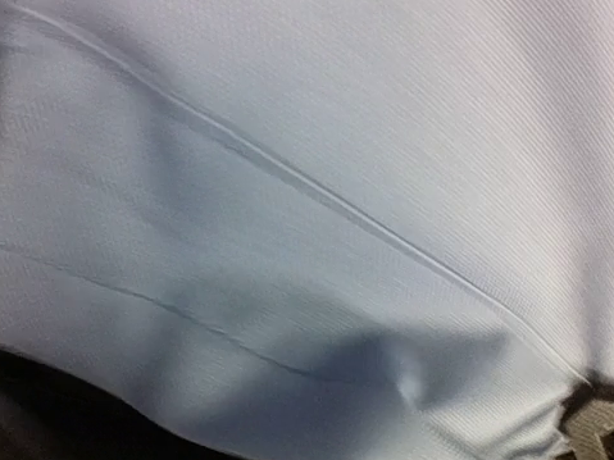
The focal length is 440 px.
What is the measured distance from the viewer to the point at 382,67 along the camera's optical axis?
0.264 feet

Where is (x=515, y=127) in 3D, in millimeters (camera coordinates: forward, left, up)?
(86, -45, 22)

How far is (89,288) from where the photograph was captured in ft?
0.304

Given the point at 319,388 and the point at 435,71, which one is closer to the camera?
the point at 435,71

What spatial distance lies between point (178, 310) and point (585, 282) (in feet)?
0.352

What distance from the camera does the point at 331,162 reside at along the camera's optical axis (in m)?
0.087

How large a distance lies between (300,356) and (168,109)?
6.3 cm

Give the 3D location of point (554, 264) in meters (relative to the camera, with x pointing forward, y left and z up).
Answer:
(0.102, -0.065, -0.009)

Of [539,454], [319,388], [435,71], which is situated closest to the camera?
[435,71]

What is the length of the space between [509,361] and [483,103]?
0.070 metres

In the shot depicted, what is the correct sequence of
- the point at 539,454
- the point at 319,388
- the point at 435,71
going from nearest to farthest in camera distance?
1. the point at 435,71
2. the point at 319,388
3. the point at 539,454

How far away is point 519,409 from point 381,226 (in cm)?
7.8

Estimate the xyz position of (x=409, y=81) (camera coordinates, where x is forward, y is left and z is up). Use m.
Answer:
(0.082, -0.020, 0.029)

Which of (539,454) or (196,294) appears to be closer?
(196,294)

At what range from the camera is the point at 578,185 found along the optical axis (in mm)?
92

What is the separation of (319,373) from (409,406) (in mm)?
26

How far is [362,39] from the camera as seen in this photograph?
78mm

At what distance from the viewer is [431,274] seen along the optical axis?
99mm

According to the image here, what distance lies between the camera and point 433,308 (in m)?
0.101

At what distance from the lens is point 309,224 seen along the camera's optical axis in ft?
0.300

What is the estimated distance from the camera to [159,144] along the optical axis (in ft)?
0.273

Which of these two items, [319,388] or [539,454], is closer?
[319,388]
